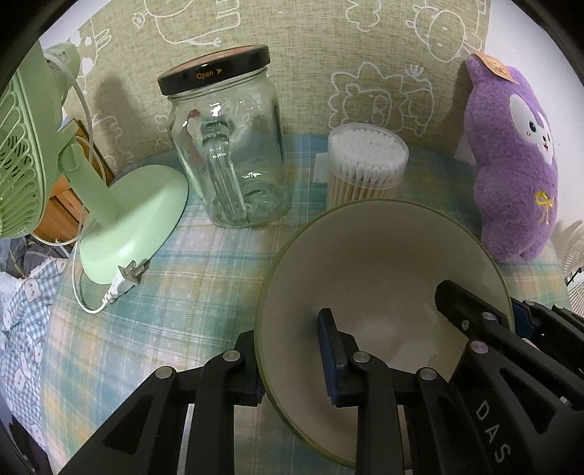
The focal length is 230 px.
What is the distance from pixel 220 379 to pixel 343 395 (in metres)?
0.042

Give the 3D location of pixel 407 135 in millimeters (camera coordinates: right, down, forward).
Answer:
(140, -148, 225)

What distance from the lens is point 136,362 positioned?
0.135 meters

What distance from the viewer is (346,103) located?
0.671ft

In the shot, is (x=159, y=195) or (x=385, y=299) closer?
(x=385, y=299)

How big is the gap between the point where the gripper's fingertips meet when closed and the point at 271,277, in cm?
4.8

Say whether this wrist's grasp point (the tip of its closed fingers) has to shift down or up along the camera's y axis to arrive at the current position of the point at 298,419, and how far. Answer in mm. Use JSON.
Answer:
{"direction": "down", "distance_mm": 24}

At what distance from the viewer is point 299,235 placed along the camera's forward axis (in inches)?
3.97

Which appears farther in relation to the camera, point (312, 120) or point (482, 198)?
point (312, 120)

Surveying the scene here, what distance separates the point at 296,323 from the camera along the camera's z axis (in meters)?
0.099

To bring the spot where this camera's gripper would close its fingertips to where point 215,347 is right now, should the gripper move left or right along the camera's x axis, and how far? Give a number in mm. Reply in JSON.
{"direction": "left", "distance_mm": 55}

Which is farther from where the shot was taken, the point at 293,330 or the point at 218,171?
the point at 218,171

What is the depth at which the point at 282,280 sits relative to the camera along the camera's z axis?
3.72 inches

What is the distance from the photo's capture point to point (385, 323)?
0.437 feet

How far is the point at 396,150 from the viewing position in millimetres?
129

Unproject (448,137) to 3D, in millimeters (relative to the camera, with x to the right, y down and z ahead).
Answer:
(199, -151, 210)

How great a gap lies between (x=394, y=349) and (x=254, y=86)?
0.182 meters

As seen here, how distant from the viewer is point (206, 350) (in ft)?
0.463

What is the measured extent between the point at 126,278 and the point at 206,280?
7.9 centimetres

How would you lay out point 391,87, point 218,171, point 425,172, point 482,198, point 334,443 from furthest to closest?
point 425,172 > point 391,87 > point 482,198 > point 218,171 > point 334,443

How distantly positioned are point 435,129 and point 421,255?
0.672 feet

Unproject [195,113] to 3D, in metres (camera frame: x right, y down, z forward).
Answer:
(-0.055, -0.078, 0.097)

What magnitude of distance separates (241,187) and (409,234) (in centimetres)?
11.0

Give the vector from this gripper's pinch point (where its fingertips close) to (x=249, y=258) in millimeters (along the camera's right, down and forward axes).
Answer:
(-36, -32, 48)

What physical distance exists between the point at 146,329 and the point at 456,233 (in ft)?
0.757

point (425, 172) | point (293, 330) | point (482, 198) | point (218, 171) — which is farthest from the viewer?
point (425, 172)

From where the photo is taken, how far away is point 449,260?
0.353 ft
